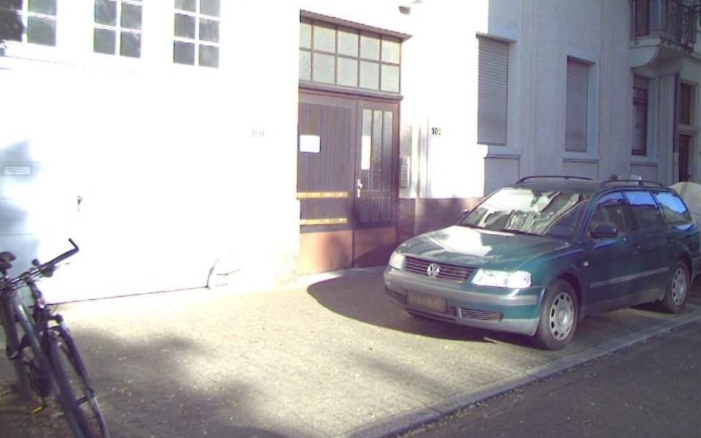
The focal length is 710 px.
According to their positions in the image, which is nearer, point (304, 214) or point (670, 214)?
point (670, 214)

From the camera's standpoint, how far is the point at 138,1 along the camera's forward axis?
25.2 ft

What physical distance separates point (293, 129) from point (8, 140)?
3.37m

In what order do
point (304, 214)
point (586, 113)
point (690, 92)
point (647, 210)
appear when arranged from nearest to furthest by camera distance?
point (647, 210) < point (304, 214) < point (586, 113) < point (690, 92)

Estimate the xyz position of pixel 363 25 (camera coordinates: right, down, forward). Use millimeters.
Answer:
(191, -2677, 10046)

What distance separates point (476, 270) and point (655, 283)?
268cm

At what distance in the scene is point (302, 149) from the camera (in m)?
9.34

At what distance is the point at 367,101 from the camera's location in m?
10.2

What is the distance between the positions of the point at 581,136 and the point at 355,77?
6.72 m

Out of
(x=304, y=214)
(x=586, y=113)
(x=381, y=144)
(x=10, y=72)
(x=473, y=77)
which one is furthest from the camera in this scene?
(x=586, y=113)

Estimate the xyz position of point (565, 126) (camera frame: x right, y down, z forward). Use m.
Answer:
(4.17, -1.74, 13.79)

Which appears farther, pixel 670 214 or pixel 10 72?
pixel 670 214

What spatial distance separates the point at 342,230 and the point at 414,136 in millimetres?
1848

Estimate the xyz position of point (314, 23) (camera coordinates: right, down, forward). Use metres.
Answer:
(-0.49, -2.53, 9.37)

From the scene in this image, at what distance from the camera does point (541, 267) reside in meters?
6.19

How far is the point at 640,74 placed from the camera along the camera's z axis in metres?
16.7

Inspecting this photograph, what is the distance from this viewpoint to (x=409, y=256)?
669 cm

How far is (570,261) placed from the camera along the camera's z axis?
21.1ft

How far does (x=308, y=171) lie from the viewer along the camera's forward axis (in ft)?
31.1

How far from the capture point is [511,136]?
12747mm

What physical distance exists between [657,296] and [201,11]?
616cm

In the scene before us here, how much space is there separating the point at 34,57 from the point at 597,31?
1151cm

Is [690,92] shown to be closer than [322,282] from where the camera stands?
No
